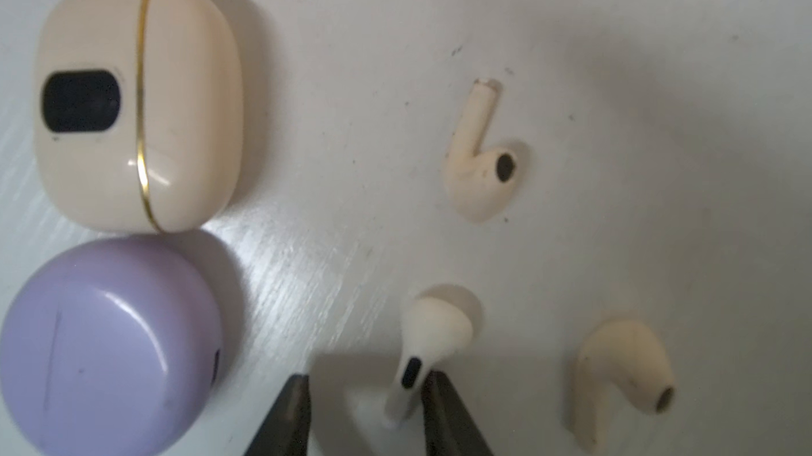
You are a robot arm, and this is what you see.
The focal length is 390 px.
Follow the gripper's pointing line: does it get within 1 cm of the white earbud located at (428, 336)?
no
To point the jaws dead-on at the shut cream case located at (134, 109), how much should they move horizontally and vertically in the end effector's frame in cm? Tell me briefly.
Shift it 4.7 cm left and 6.3 cm up.
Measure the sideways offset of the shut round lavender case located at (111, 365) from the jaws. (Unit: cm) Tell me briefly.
About 5.4 cm left.
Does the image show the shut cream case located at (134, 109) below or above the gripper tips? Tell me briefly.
The shut cream case located at (134, 109) appears above the gripper tips in the image.
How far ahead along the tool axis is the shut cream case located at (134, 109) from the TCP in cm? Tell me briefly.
About 1.6 cm, forward only.
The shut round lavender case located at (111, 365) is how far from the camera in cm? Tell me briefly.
Around 8.3 cm.
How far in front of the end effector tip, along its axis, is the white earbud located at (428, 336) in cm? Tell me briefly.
I'd say 0.6 cm.
